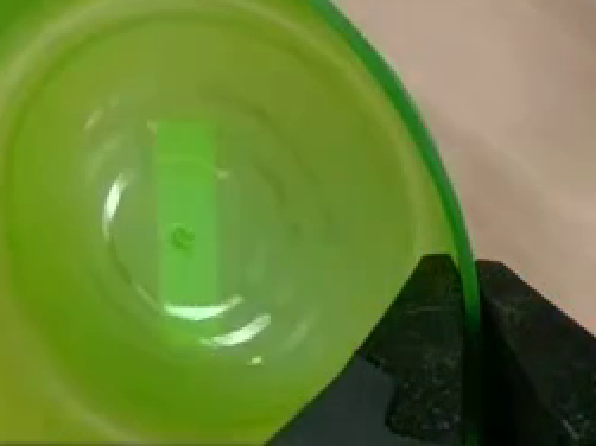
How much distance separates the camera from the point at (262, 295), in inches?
5.8 inches.
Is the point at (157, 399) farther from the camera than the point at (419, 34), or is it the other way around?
The point at (419, 34).
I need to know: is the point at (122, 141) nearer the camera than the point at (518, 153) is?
Yes.
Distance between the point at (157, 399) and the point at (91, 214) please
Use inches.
1.5 inches.
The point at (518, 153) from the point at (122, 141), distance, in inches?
3.7 inches.
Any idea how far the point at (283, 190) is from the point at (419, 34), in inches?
2.8 inches.
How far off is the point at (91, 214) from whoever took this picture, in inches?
6.0 inches.
